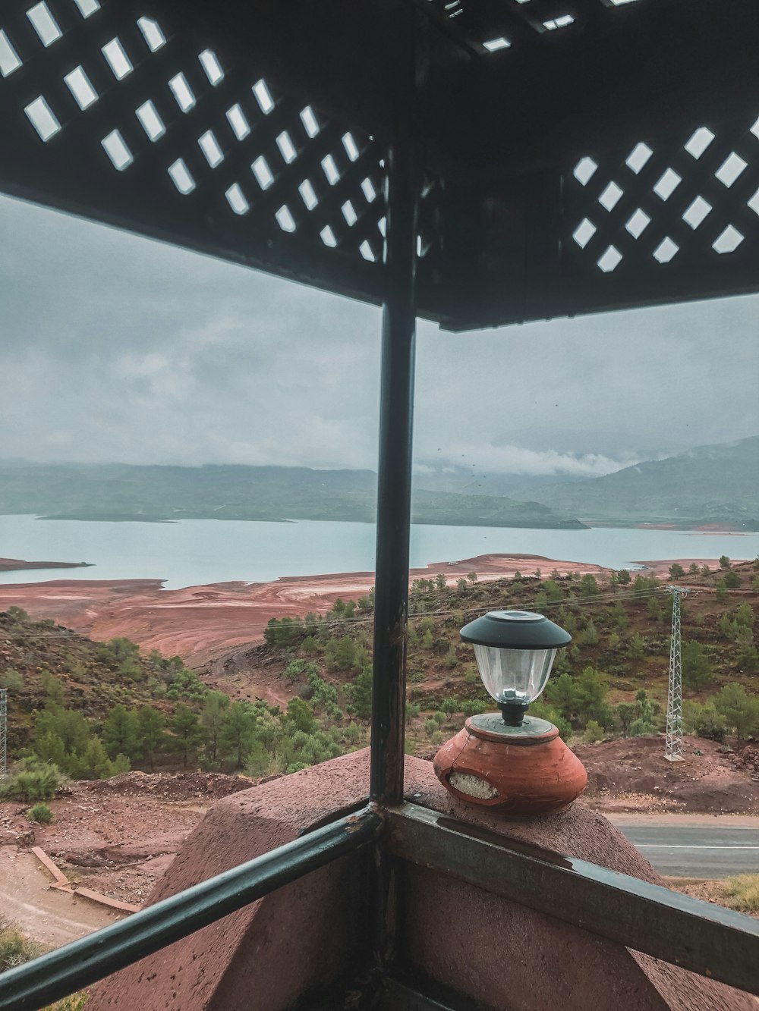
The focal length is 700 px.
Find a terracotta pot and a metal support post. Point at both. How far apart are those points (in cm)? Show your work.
Terracotta pot: pixel (511, 765), depth ~ 106.0 cm
Metal support post: pixel (396, 481), depth ~ 108.4 cm
Difference in the image plane ~ 46.6 cm
Depth difference = 108.4 - 106.0 = 2.4 cm
Straight-line distance = sqrt(difference in the image plane**2 + depth difference**2) = sqrt(46.6**2 + 2.4**2) = 46.7 cm
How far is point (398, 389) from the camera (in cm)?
108.2
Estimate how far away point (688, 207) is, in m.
0.983
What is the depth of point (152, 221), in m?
0.806
